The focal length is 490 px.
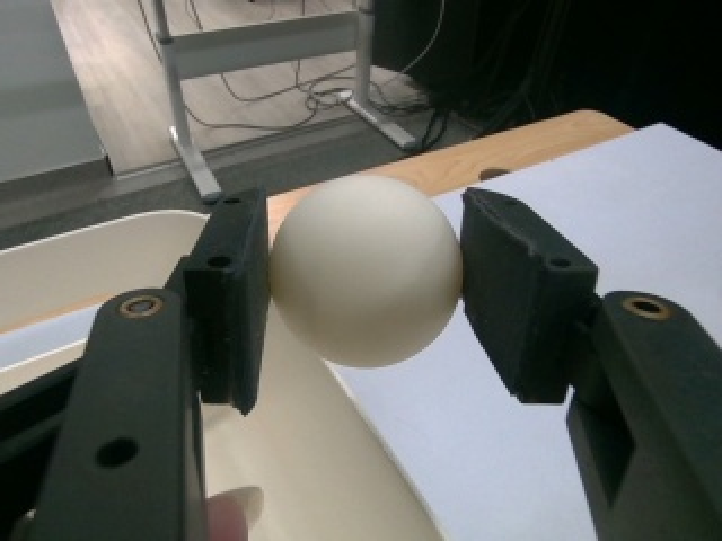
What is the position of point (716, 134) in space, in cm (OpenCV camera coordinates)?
(91.2, -35.1, 130.1)

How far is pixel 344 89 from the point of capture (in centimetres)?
241.3

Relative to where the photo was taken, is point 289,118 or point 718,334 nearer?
point 718,334

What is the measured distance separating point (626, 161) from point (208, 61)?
1558 millimetres

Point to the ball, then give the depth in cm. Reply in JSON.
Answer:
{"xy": [366, 269], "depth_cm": 10.5}

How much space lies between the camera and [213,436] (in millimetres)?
290

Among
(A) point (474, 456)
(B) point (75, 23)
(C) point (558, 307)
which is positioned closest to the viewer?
(C) point (558, 307)

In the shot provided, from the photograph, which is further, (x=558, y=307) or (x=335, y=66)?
(x=335, y=66)

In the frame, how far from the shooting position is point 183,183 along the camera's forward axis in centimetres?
172.8

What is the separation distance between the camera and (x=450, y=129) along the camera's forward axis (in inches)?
84.35

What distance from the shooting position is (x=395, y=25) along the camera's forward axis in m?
2.023

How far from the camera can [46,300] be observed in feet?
0.692

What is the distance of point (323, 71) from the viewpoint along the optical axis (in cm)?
257.6

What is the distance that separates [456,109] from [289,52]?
0.774 metres

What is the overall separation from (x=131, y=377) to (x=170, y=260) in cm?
18.0

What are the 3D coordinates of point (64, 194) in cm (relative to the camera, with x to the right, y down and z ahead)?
(-102.8, -26.2, 163.3)

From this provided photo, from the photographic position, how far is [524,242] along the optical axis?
8.9 centimetres

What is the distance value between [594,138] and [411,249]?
65.4 cm
